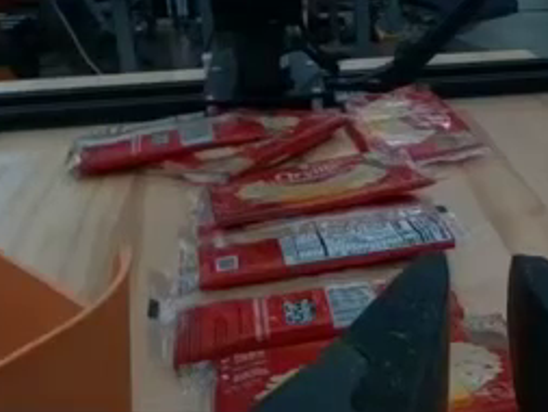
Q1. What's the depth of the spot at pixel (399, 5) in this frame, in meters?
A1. 2.911 meters.

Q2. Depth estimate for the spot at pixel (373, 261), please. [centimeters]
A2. 44.5 centimeters.

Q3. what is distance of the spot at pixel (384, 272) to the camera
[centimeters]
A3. 43.6 centimeters.

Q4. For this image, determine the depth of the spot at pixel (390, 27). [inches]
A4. 113.7 inches.

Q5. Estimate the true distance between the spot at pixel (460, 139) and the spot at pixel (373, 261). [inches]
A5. 8.7 inches.

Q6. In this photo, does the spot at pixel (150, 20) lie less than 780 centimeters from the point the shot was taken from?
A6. Yes.

